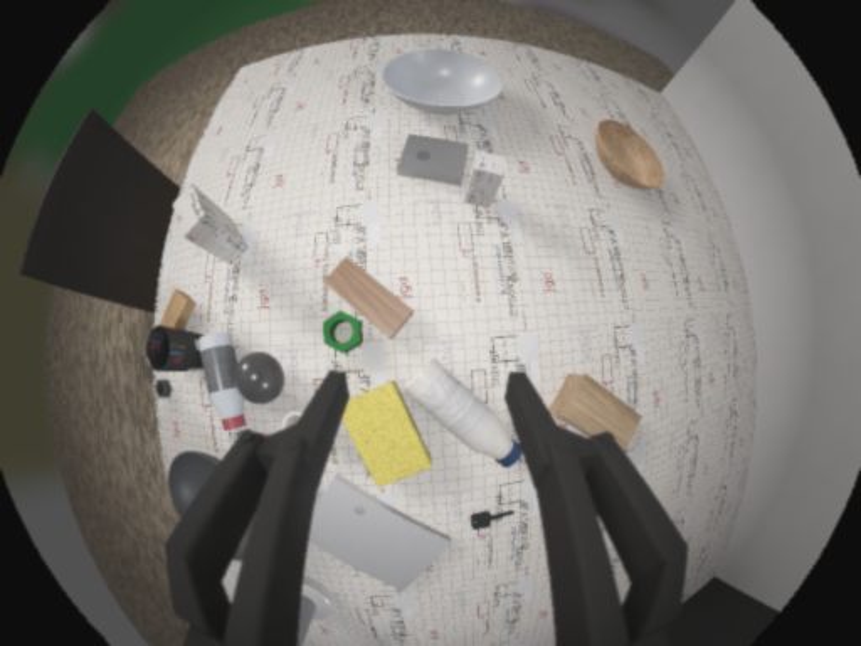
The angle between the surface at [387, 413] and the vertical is 90 deg.
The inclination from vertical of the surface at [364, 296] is 90 deg.
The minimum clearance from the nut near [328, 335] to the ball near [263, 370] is 5.4 cm.
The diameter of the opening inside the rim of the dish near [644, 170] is 14.1 cm.
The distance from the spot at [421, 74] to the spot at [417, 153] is 20.0 cm.
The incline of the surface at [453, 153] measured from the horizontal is 0 deg.
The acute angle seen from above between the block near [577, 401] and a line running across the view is 33 deg.
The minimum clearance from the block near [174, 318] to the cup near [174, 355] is 1.7 cm.
